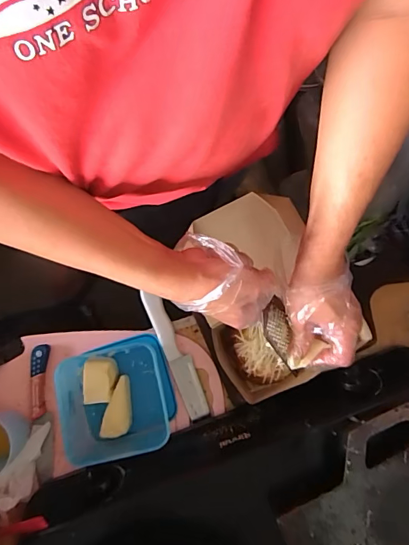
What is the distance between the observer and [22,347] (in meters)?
0.633

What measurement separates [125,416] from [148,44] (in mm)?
488

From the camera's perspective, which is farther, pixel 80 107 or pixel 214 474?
pixel 214 474

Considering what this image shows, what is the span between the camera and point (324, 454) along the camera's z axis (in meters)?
0.568

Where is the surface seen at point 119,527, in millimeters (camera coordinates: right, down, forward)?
(-110, 321, 564)

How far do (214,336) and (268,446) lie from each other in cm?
15.6

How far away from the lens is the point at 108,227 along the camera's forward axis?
380 millimetres

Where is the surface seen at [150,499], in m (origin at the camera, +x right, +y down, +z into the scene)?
(-0.069, 0.283, 0.558)

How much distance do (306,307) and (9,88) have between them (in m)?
0.346

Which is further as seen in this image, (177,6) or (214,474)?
(214,474)

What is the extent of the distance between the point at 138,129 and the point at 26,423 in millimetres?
481

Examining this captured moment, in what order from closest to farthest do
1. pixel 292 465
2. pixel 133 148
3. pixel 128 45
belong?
pixel 128 45 < pixel 133 148 < pixel 292 465

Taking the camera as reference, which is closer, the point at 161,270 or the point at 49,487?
the point at 161,270

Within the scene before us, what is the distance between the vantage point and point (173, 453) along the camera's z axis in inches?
22.69

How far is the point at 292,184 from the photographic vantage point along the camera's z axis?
1.220 meters

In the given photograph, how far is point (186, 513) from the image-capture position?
555 millimetres

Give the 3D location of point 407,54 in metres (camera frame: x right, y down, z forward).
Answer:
(0.168, -0.182, 0.342)

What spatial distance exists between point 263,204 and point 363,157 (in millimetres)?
209

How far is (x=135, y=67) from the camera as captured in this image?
26.1 centimetres

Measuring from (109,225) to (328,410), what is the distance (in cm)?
36.7

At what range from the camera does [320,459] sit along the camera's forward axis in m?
0.567

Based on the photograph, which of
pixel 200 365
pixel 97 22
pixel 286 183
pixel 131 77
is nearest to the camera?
pixel 97 22

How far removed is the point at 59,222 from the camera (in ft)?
1.171
